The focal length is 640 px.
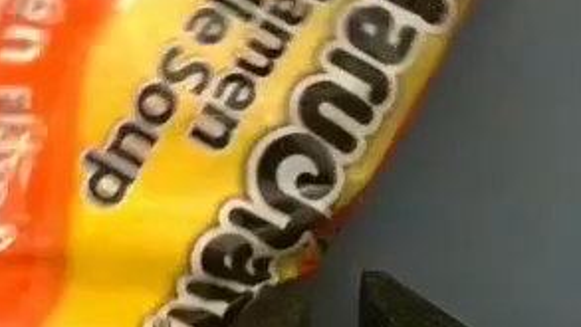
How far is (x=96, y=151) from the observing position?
9.8 centimetres

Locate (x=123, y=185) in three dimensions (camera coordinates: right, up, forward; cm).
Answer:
(-2.5, -0.3, 9.7)

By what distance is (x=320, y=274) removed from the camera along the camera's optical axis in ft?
0.410

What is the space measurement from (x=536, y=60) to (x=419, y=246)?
49 millimetres

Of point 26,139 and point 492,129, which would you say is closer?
point 26,139

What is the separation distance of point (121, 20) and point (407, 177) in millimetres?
64

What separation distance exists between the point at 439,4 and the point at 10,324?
0.083 m

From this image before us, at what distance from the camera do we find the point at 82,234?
0.097 metres

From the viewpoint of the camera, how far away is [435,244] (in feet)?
0.413

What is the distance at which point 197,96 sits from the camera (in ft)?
0.325

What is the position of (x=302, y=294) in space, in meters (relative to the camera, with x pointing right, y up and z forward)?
(0.002, -0.019, 0.095)

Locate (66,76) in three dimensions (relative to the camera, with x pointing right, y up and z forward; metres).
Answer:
(-0.035, 0.014, 0.099)

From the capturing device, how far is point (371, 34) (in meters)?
0.102

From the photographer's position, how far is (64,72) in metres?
0.099

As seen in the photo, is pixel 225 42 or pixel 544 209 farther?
pixel 544 209

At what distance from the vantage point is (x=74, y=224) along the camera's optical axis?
9.7 cm

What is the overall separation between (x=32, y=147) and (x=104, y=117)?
0.012 m

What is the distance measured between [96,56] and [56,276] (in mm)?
34

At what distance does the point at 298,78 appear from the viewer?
0.328 ft

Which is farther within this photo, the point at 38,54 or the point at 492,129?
the point at 492,129
